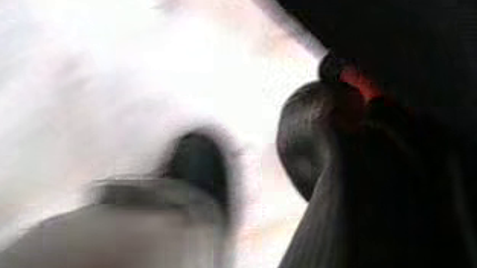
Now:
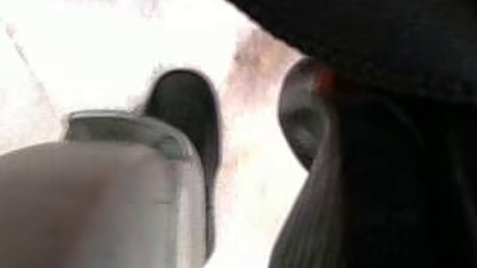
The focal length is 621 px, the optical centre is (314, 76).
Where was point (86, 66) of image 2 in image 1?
[131, 117]
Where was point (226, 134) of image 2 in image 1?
[256, 204]
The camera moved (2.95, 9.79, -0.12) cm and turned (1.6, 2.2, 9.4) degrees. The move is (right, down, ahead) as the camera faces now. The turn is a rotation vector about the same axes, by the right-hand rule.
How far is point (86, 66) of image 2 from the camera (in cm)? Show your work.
Match in image 1: (131, 117)
Lens distortion: small
With the camera's turn undone = (131, 117) rotated by (-1.6, -2.2, -9.4) degrees = (115, 167)
Disparity in y = 167 − 66 = 101 px
Pixels from centre = 167 − 76 = 91 px
Depth = (focal length × move down − pixels from centre × move ahead) ÷ disparity = (621 × 9.79 − 91 × (-0.12)) ÷ 101 = (6079.59 − (-10.92)) ÷ 101 = 6090.51 ÷ 101 = 60.3 cm
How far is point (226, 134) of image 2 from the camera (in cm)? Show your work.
Match in image 1: (256, 204)
Lens distortion: small
With the camera's turn undone = (256, 204) rotated by (-1.6, -2.2, -9.4) degrees = (255, 232)
Disparity in y = 232 − 134 = 98 px
Pixels from centre = 232 − 76 = 156 px
Depth = (focal length × move down − pixels from centre × move ahead) ÷ disparity = (621 × 9.79 − 156 × (-0.12)) ÷ 98 = (6079.59 − (-18.72)) ÷ 98 = 6098.31 ÷ 98 = 62.2 cm
